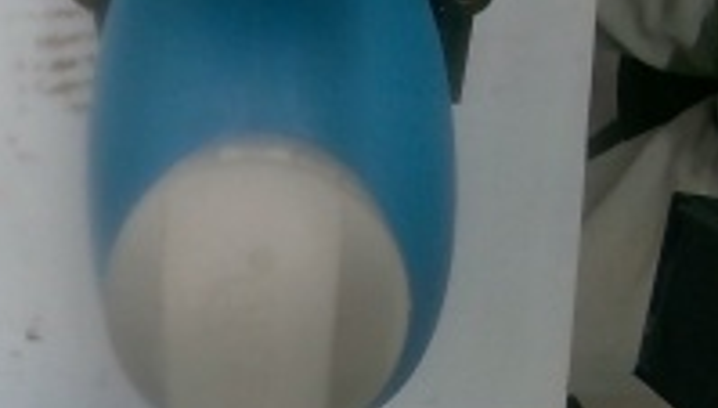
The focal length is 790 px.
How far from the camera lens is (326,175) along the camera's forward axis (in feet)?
0.272

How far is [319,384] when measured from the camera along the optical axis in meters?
0.079

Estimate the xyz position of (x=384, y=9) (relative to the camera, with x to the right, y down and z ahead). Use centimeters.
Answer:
(0.3, -2.6, 10.6)

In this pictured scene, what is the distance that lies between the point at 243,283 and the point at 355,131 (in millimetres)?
28

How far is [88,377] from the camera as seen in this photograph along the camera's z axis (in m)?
0.375

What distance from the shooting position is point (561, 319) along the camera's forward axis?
14.83 inches

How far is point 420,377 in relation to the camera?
37.9 centimetres

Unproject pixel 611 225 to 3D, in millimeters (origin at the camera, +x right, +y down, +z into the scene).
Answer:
(151, 13, 514)

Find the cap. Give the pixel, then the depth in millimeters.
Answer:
(257,305), 76 millimeters

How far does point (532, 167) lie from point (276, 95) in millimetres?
287

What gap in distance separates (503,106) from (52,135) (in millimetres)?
208

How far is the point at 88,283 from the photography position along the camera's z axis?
0.368 m

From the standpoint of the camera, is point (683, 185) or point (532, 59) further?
point (683, 185)

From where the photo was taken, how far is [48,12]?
349mm

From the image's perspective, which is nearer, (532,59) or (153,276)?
(153,276)

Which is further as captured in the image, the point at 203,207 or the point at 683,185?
the point at 683,185

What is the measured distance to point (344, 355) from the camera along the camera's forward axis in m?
0.082

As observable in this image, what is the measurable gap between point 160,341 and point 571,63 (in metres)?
0.312
